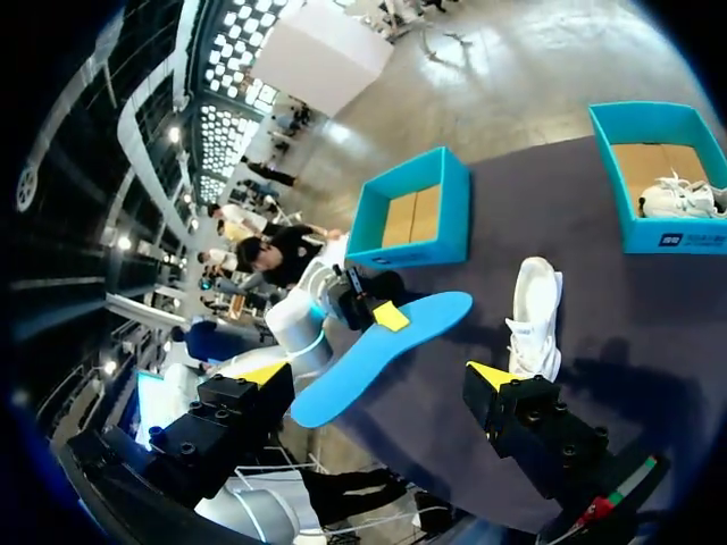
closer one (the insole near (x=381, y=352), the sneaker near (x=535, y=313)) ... insole
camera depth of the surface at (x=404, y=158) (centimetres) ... 234
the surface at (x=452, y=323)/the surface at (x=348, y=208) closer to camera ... surface at (x=452, y=323)
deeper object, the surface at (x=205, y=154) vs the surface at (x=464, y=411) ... surface at (x=205, y=154)
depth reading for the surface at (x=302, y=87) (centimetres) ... 432
